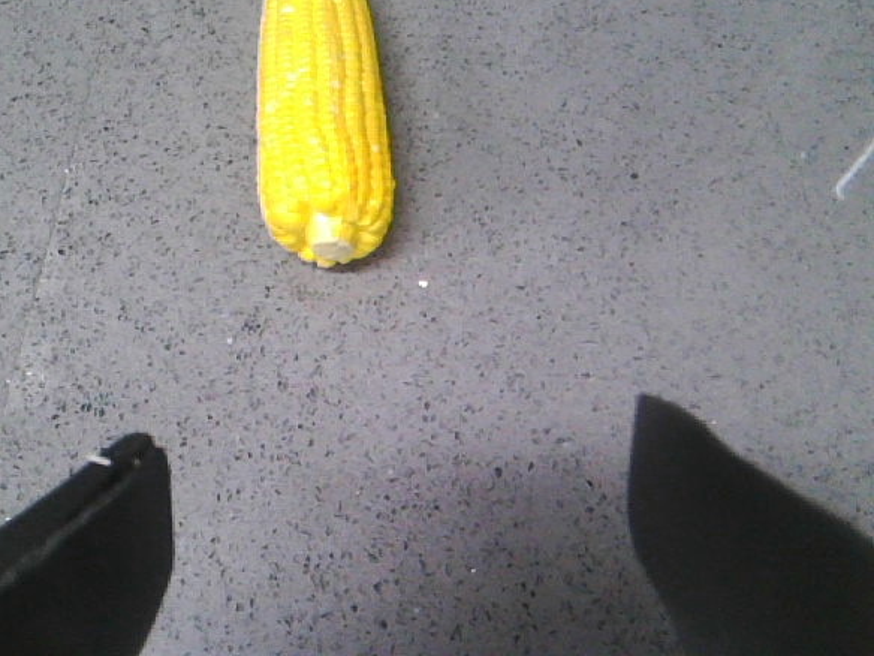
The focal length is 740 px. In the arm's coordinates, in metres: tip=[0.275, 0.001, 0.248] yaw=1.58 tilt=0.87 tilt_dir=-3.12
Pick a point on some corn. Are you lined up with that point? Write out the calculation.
Corn: at (322, 104)
Spot straight below the gripper: (415, 592)
Gap right in the picture ~ -0.030 m
Gap up in the picture ~ 0.157 m
Picture right, in the arm's axes = (cos(yaw), sin(yaw)) = (cos(1.58), sin(1.58)) = (-0.009, 1.000)
Picture up, in the arm's axes = (-sin(yaw), cos(yaw)) = (-1.000, -0.009)
Move = gap right * picture right + gap up * picture up = -0.030 * (-0.009, 1.000) + 0.157 * (-1.000, -0.009) = (-0.157, -0.031) m
Target = tip + move = (0.275, 0.001) + (-0.157, -0.031) = (0.118, -0.030) m
Distance to move = sqrt((-0.157)**2 + (-0.031)**2) = 0.160 m
Lined up (within 0.02 m)? 0.160 >= 0.02, so no
